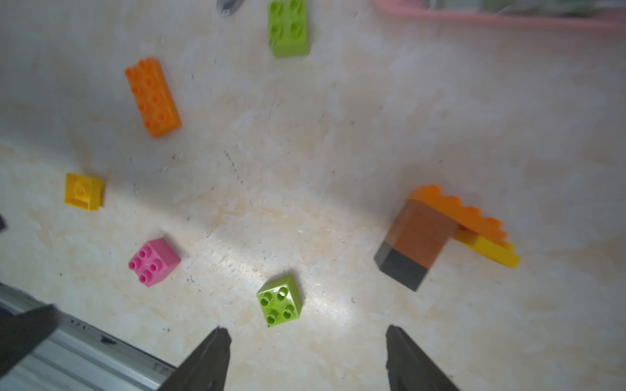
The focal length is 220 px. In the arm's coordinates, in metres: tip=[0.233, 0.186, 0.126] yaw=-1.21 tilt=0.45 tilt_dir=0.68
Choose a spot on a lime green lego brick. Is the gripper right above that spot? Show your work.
Lime green lego brick: at (277, 296)
Going straight down, the gripper lands at: (327, 259)
Offset right in the picture: about -0.043 m
Offset up in the picture: about -0.027 m
Picture right, in the arm's axes = (cos(yaw), sin(yaw)) = (cos(-1.21), sin(-1.21)) = (0.353, -0.936)
Picture up, in the arm's axes = (-sin(yaw), cos(yaw)) = (0.936, 0.353)
Move = offset right * picture right + offset up * picture up = -0.043 * (0.353, -0.936) + (-0.027) * (0.936, 0.353) = (-0.040, 0.031) m
Target = tip + move = (0.233, 0.186) + (-0.040, 0.031) = (0.193, 0.217) m
Length of the move = sqrt((-0.040)^2 + 0.031^2) = 0.051 m
Lined up (within 0.02 m)? 0.051 >= 0.02, so no
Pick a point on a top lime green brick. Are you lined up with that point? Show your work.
Top lime green brick: at (288, 34)
Going straight down, the gripper lands at: (327, 259)
Offset right in the picture: about -0.032 m
Offset up in the picture: about 0.177 m
Picture right, in the arm's axes = (cos(yaw), sin(yaw)) = (cos(-1.21), sin(-1.21)) = (0.353, -0.936)
Picture up, in the arm's axes = (-sin(yaw), cos(yaw)) = (0.936, 0.353)
Move = offset right * picture right + offset up * picture up = -0.032 * (0.353, -0.936) + 0.177 * (0.936, 0.353) = (0.154, 0.092) m
Target = tip + move = (0.233, 0.186) + (0.154, 0.092) = (0.387, 0.278) m
Length of the move = sqrt(0.154^2 + 0.092^2) = 0.179 m
Lined up (within 0.02 m)? 0.179 >= 0.02, so no
